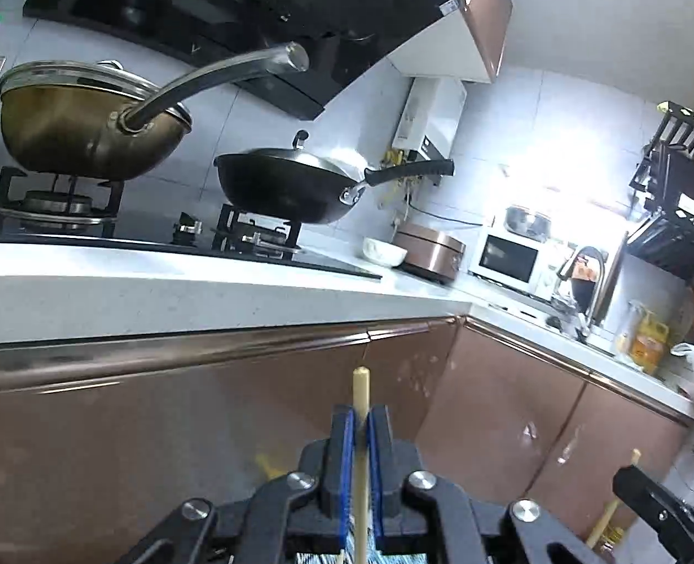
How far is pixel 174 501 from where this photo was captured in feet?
0.904

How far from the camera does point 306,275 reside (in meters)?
0.434

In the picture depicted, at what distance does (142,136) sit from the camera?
1.075ft

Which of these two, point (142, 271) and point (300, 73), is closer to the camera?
point (142, 271)

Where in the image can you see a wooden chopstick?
[361,505]

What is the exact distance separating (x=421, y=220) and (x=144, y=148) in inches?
59.29

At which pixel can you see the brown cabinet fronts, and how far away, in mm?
(146, 450), 239 mm

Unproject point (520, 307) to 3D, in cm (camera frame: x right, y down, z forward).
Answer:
(79.3, 9.8, 140.3)

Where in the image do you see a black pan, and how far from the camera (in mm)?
[289, 185], 585 mm

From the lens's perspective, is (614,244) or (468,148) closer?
(614,244)

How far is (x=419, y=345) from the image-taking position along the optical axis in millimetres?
746

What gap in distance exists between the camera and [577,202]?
131.4 cm

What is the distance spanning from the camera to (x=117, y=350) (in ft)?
0.660

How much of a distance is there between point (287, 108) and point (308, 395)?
31.77 inches

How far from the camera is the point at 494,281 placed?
148.2 cm

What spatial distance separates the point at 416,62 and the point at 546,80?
34.13 inches

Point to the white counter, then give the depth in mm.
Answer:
(146, 296), 210 mm

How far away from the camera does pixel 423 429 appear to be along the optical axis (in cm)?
107.0

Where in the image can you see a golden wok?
(85,124)

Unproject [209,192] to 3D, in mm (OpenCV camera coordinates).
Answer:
(-365, -245, 829)
